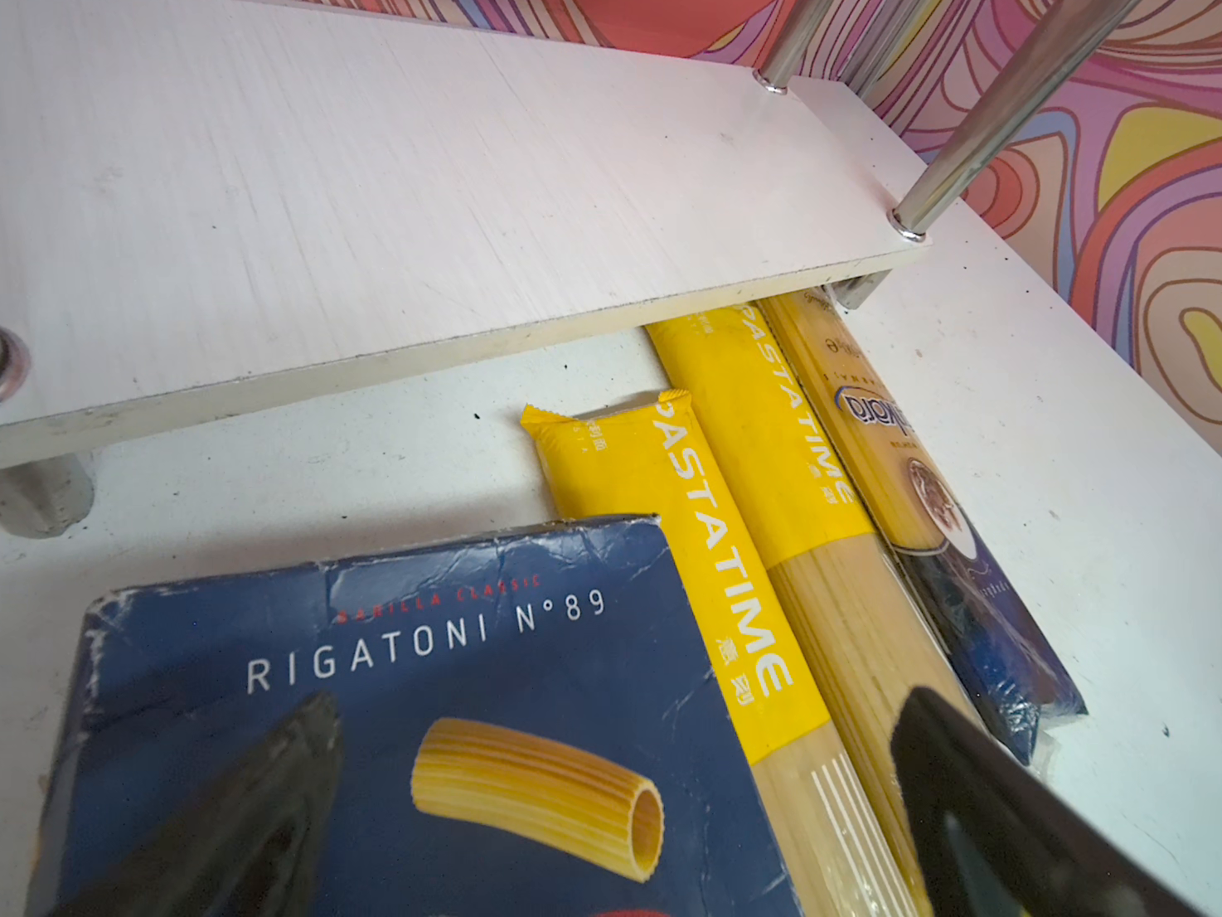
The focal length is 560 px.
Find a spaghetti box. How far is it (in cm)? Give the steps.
Pixel: (436, 728)
Edges: (65, 717), (727, 717)
Size in the image = 727 - 65 = 662 px
Physical size: about 14.5 cm
Distance = focal length * physical size / size in the image = 560 * 14.5 / 662 = 12.3 cm
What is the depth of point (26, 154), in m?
0.172
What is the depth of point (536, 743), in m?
0.135
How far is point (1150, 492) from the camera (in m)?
0.443
